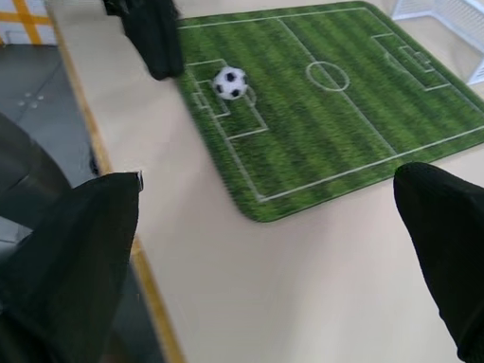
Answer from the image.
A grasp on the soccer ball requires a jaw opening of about 2.3 centimetres.
